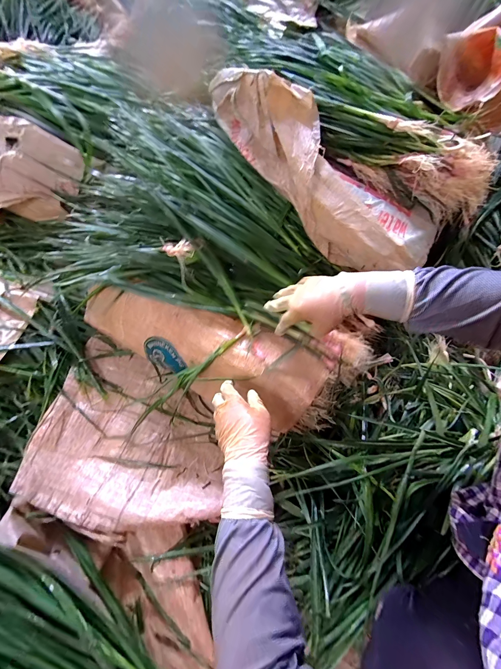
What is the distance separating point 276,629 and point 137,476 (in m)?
0.416

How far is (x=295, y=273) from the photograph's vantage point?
502 millimetres

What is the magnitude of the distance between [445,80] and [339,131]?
0.925 ft

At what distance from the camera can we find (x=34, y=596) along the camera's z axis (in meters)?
0.445

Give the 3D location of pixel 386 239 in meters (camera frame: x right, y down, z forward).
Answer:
(0.224, -0.157, 0.464)

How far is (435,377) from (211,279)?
45.0cm

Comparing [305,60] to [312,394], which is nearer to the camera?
[312,394]

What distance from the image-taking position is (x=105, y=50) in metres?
0.835

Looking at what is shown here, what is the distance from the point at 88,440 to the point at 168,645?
39.4cm

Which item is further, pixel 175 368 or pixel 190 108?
pixel 190 108

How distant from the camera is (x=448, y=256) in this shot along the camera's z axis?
27.54 inches

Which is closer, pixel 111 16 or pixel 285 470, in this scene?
pixel 285 470

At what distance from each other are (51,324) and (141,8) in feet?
4.299

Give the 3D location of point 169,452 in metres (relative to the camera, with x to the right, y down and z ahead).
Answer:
(-0.172, 0.250, 0.594)

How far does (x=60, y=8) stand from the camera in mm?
1016

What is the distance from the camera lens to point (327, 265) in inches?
20.72

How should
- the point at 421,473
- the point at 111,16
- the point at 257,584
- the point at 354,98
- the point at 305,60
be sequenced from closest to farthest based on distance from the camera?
the point at 257,584, the point at 421,473, the point at 354,98, the point at 305,60, the point at 111,16

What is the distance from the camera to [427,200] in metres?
0.549

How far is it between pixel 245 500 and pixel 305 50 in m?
0.828

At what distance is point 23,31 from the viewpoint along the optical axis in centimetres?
95.3

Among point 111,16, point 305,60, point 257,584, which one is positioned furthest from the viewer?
point 111,16

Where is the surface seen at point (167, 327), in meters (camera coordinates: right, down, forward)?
(-0.157, -0.014, 0.529)

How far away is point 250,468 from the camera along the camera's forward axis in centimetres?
32.7
